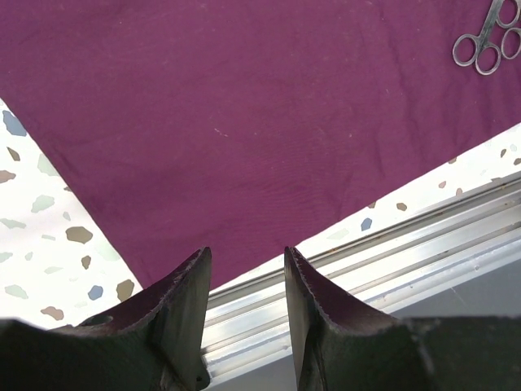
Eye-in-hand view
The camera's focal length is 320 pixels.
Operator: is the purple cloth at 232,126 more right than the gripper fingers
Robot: No
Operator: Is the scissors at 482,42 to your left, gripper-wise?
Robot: No
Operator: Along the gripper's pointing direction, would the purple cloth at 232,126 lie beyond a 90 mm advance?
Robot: Yes
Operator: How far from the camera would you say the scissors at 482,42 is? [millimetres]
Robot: 303
